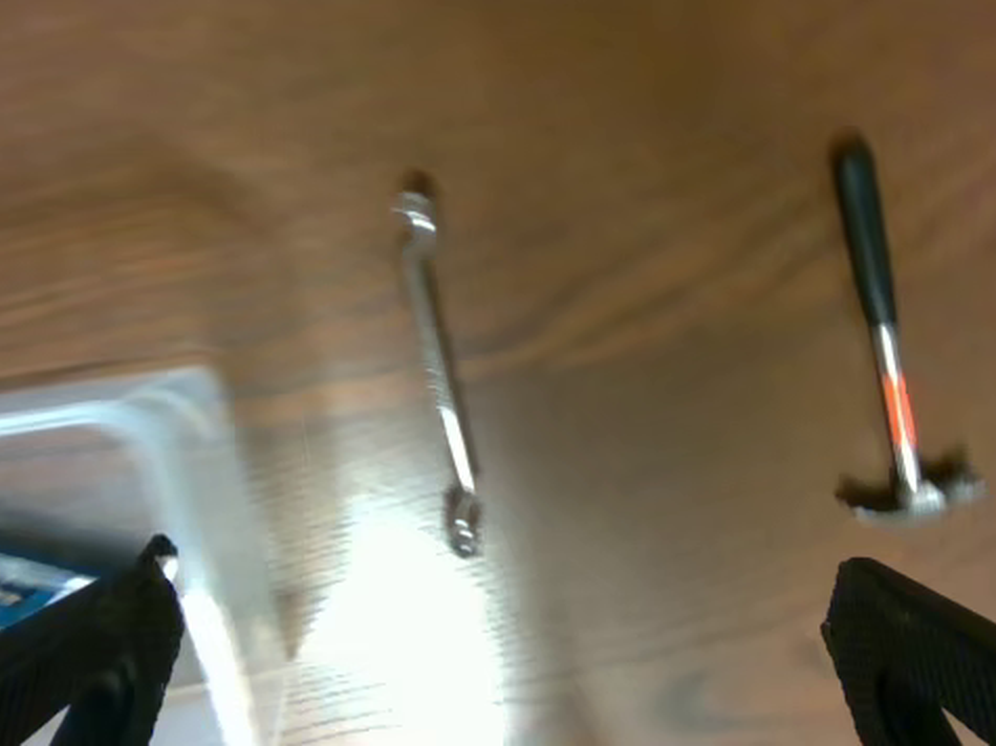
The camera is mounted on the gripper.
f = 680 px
To get my fingers lined up with the container at (53, 472), which way and how far do I move sideways? Use millimeters.
=> Close to 198 mm left.
find the forward offset of the container at (53, 472) from the fingertips along the gripper's pointing direction
Use millimeters.
=> Close to 180 mm.
